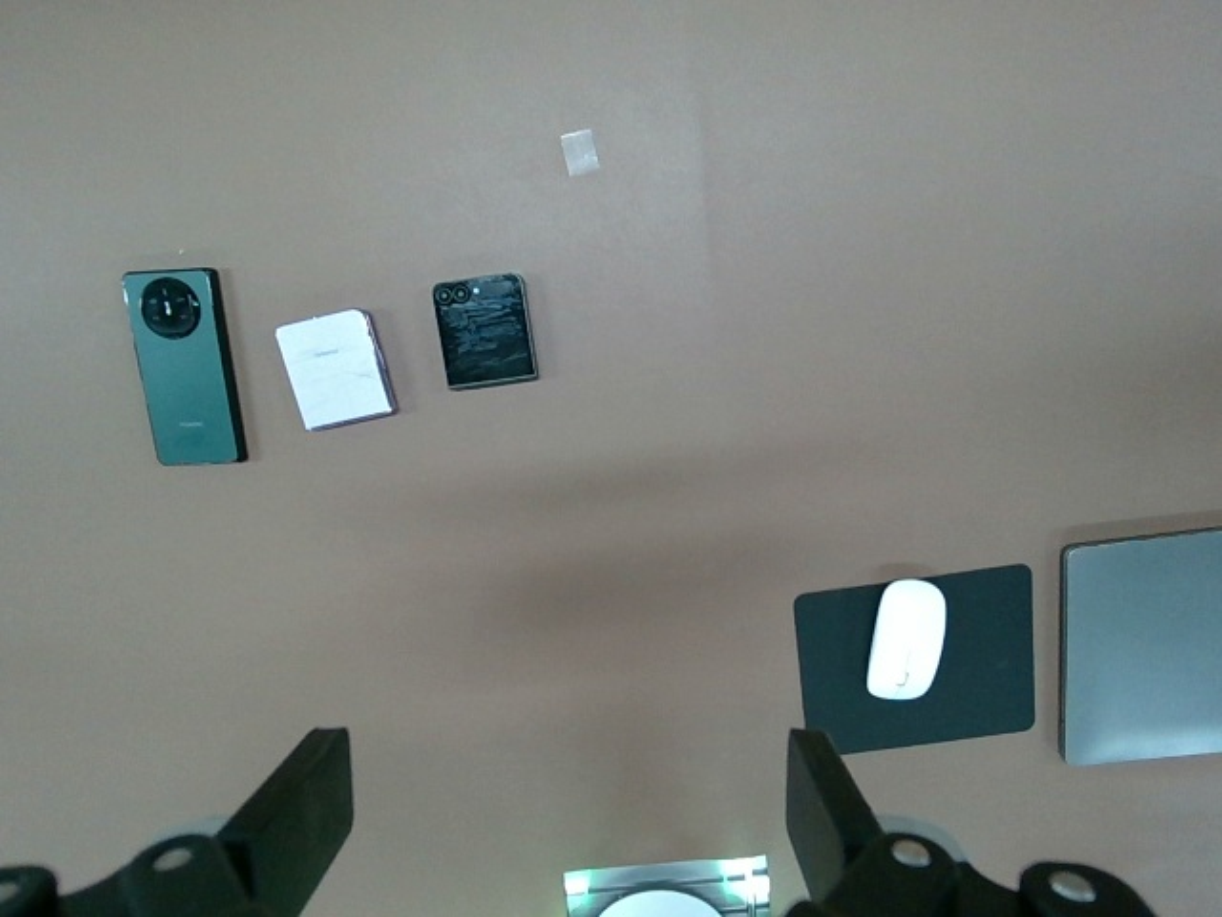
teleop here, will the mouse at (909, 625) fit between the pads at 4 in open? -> Yes
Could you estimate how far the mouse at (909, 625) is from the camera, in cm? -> 62.6
